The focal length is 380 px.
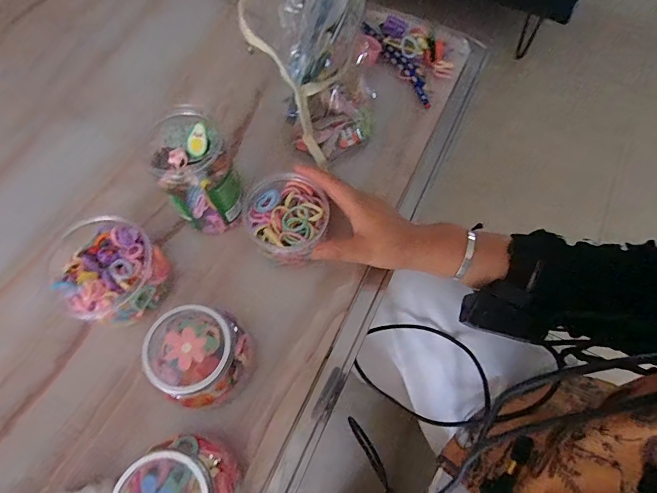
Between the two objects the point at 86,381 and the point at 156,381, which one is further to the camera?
the point at 86,381

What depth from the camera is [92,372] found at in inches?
14.62

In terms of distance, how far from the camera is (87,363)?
1.226 feet

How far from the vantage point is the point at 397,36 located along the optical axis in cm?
52.3

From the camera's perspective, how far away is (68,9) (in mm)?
580

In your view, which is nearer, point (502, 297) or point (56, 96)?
point (502, 297)

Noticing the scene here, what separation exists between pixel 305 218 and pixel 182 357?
16.8 centimetres

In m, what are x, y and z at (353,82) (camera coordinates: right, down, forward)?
(0.030, -0.199, 0.464)

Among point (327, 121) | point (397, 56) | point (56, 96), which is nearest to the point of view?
point (327, 121)

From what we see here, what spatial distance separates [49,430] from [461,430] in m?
0.41

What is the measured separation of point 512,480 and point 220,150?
334mm

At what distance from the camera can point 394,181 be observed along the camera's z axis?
1.507 ft

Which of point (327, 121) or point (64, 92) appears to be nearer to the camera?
point (327, 121)

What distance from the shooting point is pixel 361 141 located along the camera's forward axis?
46.1cm

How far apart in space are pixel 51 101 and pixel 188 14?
0.25 meters

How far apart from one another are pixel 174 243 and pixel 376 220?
21.6 centimetres

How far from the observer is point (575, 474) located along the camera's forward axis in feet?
0.70

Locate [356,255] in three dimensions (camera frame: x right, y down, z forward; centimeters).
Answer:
(2.6, 0.9, 36.2)

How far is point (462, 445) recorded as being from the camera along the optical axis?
412 mm

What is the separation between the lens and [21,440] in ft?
1.12

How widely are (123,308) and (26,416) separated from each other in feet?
0.43

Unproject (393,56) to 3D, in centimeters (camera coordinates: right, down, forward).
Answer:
(8.8, -25.4, 51.3)

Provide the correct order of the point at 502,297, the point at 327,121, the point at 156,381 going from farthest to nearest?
the point at 327,121 > the point at 502,297 > the point at 156,381
